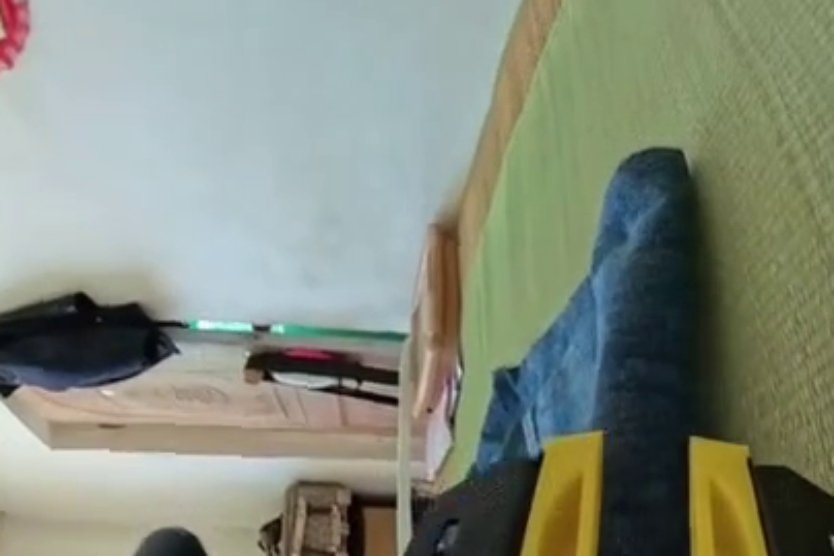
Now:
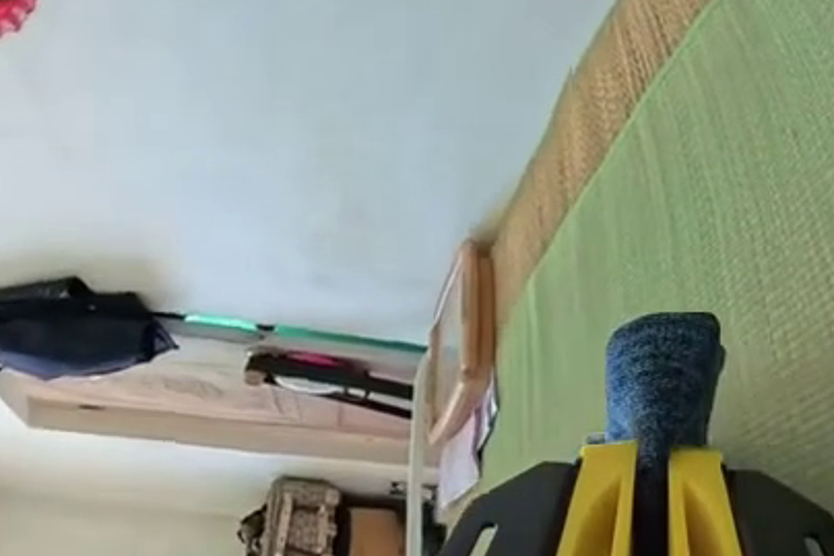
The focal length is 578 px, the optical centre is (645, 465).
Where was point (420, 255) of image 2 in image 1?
[391, 245]
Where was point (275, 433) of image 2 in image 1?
[284, 437]
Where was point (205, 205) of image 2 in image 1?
[193, 219]
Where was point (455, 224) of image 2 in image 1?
[420, 211]
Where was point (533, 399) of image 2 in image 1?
[483, 355]
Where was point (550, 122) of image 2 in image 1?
[488, 109]
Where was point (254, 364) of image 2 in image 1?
[252, 364]
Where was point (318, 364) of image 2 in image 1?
[312, 358]
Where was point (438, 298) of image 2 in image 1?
[414, 285]
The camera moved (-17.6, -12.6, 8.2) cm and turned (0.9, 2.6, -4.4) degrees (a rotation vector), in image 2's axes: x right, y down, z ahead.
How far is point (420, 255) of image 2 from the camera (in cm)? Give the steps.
Match in image 1: (391, 245)
Lens distortion: too large to triangulate
Estimated depth ≈ 163.2 cm
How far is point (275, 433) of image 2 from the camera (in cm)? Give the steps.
Match in image 1: (284, 437)
Lens distortion: too large to triangulate
Estimated depth ≈ 288.8 cm
